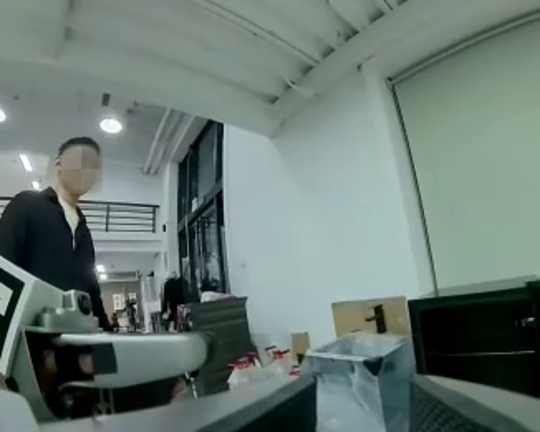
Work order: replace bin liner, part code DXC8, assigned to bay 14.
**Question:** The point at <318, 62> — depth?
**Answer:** 1.98 metres

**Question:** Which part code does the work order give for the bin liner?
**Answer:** DXC8

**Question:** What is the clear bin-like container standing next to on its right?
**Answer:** It is standing next to a black box-like unit.

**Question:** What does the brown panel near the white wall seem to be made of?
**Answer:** It seems to be made of cardboard or wood.

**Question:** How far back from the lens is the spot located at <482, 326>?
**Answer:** 0.45 metres

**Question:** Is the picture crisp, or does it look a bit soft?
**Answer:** A bit soft and grainy

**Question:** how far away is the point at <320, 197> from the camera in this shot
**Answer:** 1.90 metres

